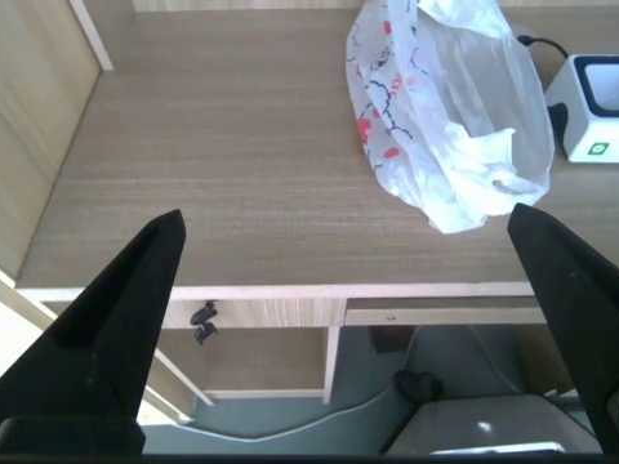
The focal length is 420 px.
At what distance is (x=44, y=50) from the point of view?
0.457 metres

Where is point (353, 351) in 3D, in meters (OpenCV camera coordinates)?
(0.114, 0.308, 1.089)

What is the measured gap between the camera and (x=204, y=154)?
1.627 feet

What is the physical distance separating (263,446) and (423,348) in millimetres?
461

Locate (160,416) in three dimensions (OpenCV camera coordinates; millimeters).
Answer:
(-317, 395, 894)

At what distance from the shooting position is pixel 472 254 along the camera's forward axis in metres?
0.423

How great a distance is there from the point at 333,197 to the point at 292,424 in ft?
2.401

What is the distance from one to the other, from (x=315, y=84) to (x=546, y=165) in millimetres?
297

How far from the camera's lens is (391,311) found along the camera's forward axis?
1.649 ft

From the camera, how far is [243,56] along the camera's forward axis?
1.982 ft

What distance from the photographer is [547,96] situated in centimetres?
52.9

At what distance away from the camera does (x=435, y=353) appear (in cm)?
108.3

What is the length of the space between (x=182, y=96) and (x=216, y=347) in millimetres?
613

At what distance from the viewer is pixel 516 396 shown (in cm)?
100.7

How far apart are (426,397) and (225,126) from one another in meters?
0.827

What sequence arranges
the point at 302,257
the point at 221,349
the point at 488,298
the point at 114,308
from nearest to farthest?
the point at 114,308, the point at 302,257, the point at 488,298, the point at 221,349

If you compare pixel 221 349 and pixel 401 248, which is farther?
pixel 221 349

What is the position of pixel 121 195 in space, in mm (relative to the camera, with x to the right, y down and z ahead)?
(-203, -39, 460)

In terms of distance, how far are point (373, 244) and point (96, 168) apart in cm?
32.3

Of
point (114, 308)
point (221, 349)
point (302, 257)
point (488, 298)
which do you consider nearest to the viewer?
point (114, 308)

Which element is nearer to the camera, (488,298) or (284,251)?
(284,251)

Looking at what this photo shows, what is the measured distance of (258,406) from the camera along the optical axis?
1019mm

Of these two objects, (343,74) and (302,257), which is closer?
(302,257)
